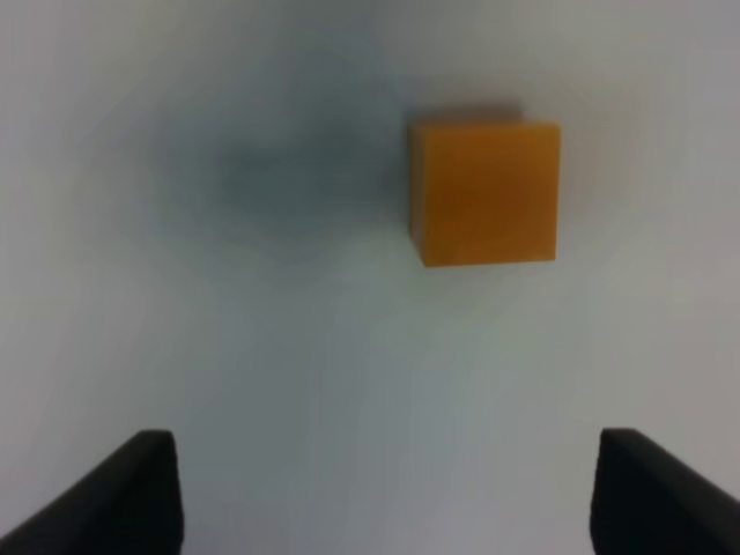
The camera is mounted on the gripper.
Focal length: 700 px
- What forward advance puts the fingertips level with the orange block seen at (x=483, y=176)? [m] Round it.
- The orange block seen at (x=483, y=176) is 0.11 metres ahead.
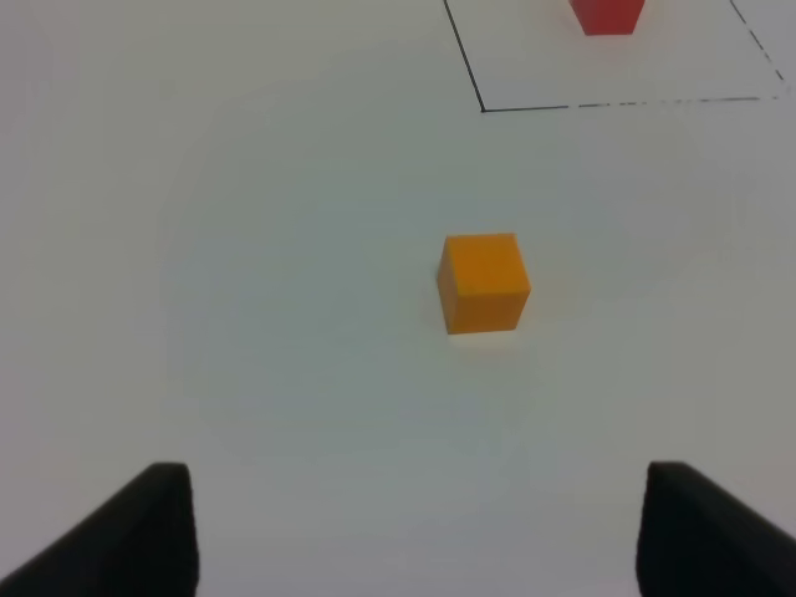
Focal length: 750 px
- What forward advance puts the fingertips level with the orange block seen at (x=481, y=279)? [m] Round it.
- The orange block seen at (x=481, y=279) is 0.26 metres ahead.
